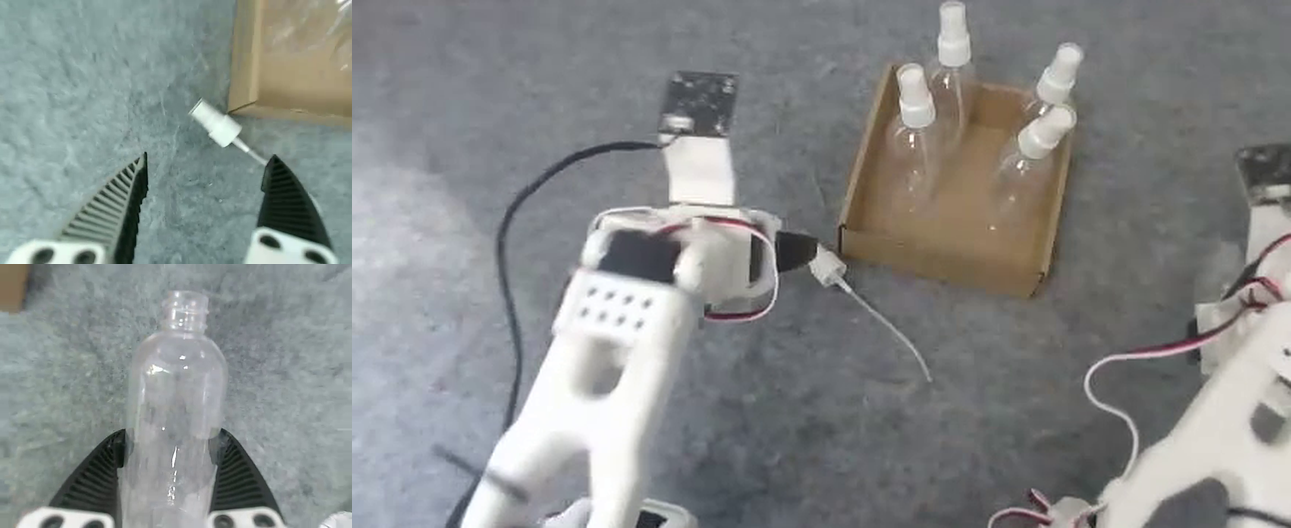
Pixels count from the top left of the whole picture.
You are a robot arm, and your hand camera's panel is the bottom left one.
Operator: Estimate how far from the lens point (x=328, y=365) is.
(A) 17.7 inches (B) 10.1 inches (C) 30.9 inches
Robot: B
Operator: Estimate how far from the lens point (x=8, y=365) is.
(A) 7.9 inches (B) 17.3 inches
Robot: A
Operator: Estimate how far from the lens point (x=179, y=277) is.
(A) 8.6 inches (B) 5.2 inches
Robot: A
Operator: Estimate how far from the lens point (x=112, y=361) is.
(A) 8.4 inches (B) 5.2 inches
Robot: A
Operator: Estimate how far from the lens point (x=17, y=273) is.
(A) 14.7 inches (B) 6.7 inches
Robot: B
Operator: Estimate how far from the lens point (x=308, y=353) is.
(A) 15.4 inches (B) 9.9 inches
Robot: B
